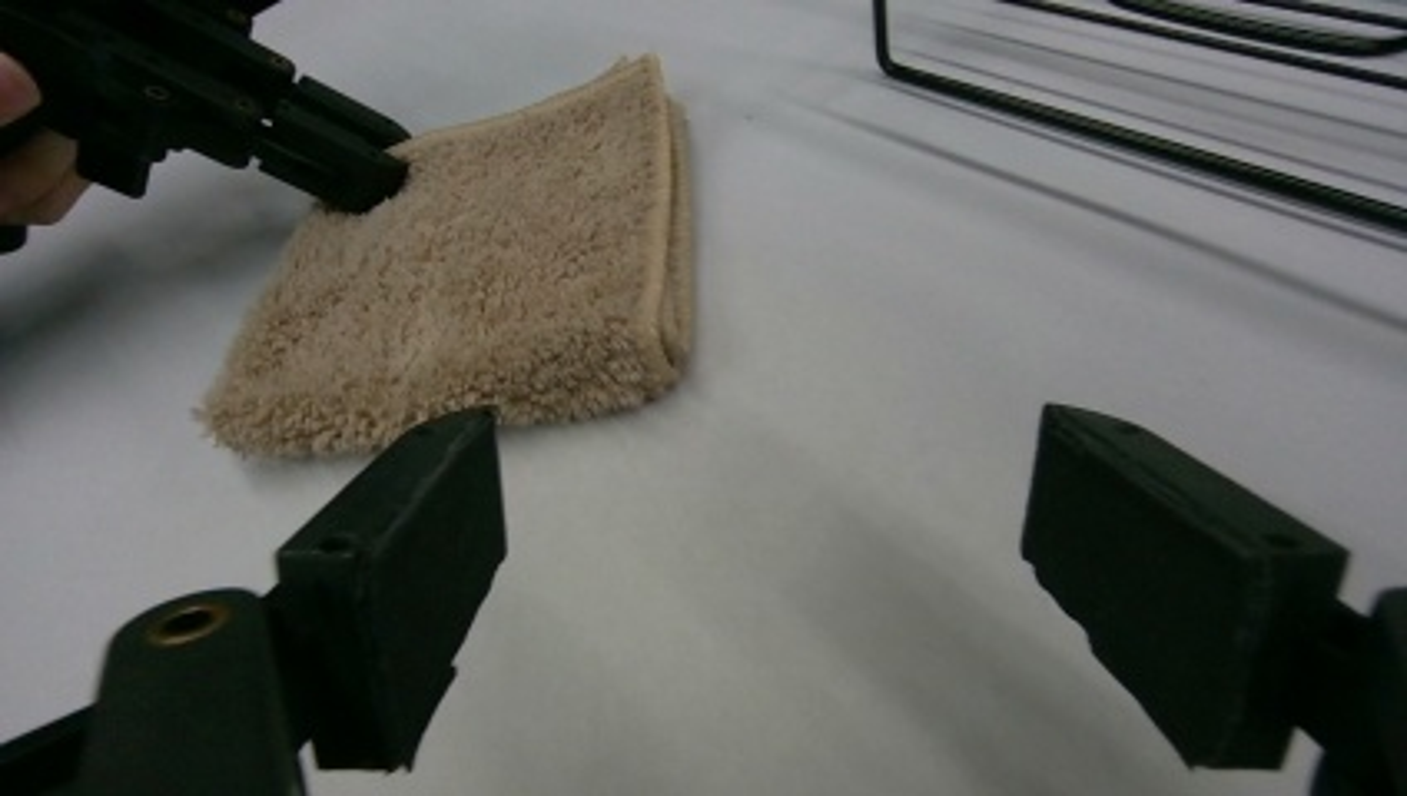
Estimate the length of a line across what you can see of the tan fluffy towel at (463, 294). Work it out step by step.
Actual size ≈ 14.4 cm
Edge pixels: (212, 386), (689, 212)
Size in the image = √((689 - 212)² + (386 - 212)²) = 508 px
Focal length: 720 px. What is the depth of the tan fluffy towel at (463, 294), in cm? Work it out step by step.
Distance from the camera = focal length · actual size / size in the image = 720 · 14.4 / 508 = 20.4 cm
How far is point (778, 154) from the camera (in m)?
0.225
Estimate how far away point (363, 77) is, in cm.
32.3
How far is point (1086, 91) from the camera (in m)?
0.210
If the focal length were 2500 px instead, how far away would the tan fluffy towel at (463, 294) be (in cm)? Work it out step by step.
Distance from the camera = focal length · actual size / size in the image = 2500 · 14.4 / 508 = 70.9 cm
